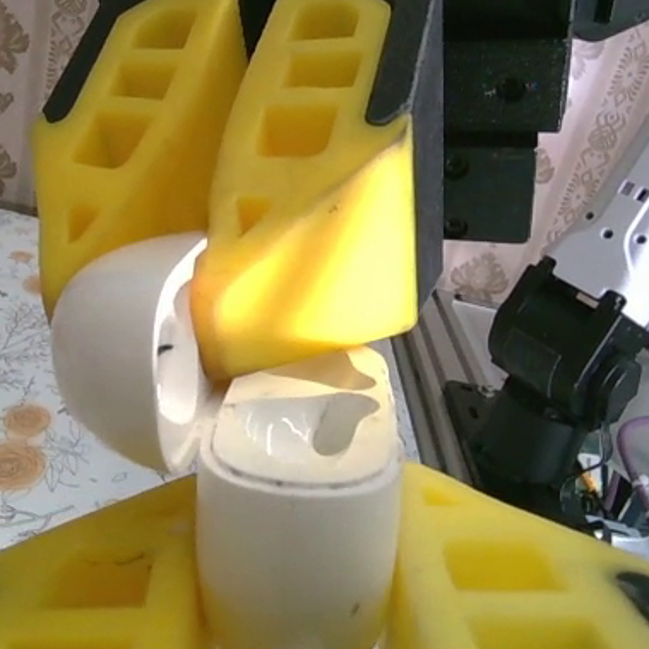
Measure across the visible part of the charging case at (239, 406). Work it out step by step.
Actual span ≈ 4.9 cm
Edge pixels: (134, 243), (381, 626)
Apparent span = sqrt((381 - 134)^2 + (626 - 243)^2) = 456 px
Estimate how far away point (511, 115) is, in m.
0.134
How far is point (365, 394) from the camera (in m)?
0.073
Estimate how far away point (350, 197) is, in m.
0.080
